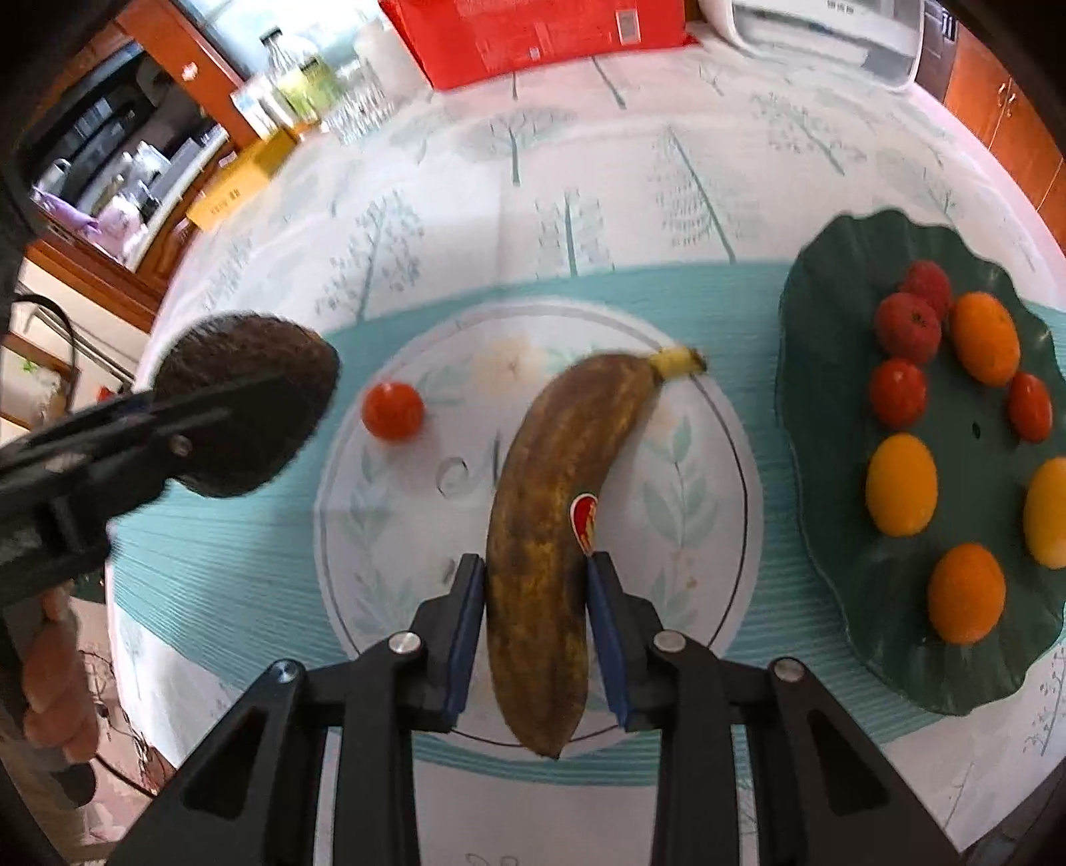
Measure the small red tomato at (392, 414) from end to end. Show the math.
Actual size ≈ 2.7 cm
Edges: (387, 442), (399, 381)
Apparent size = √((399 - 387)² + (442 - 381)²) = 62 px
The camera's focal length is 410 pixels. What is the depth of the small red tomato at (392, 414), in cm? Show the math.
Depth = focal length × actual size / apparent size = 410 × 2.7 / 62 = 17.9 cm
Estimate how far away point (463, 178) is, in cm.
23.2
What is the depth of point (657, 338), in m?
0.17
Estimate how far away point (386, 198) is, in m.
0.25
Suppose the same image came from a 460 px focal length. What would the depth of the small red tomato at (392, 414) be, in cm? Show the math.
Depth = focal length × actual size / apparent size = 460 × 2.7 / 62 = 20.0 cm
